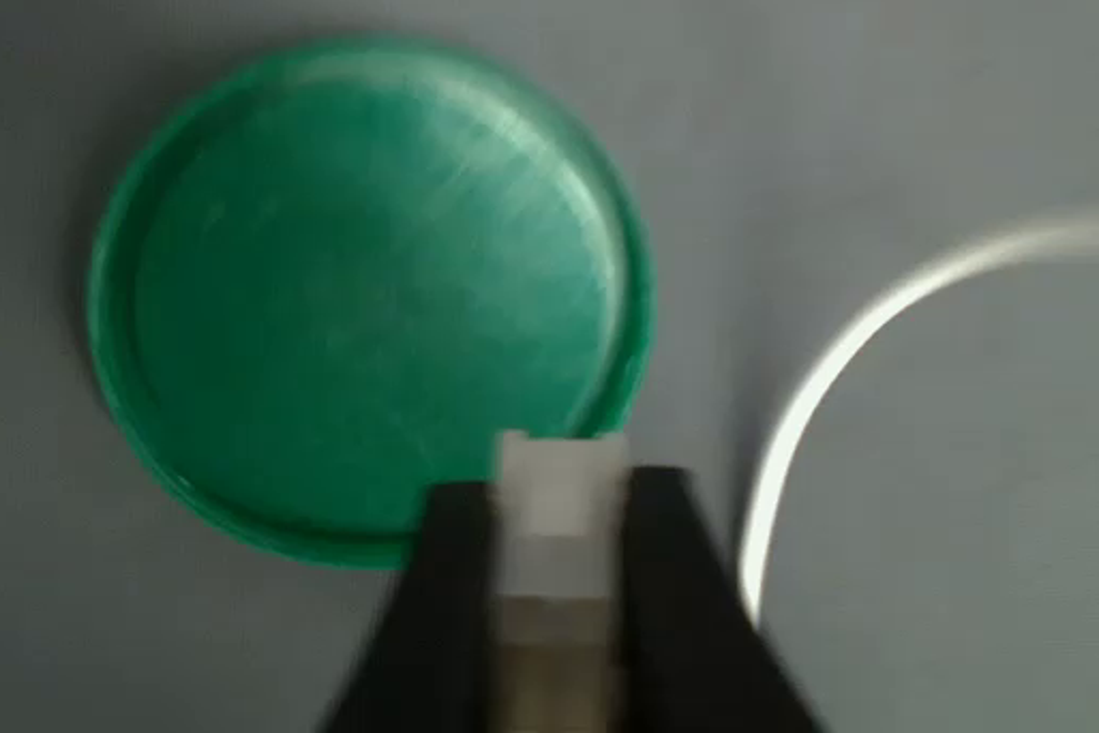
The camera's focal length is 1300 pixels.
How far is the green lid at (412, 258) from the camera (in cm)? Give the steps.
Actual span ≈ 8.6 cm
Opposite edges: (129, 437), (596, 144)
Span in the image = √((596 − 129)² + (437 − 144)²) = 551 px
Distance = focal length × actual span ÷ span in the image = 1300 × 8.6 ÷ 551 = 20.3 cm
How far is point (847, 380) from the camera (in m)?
0.22
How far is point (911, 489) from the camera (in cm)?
22.7
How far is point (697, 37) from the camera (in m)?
0.20
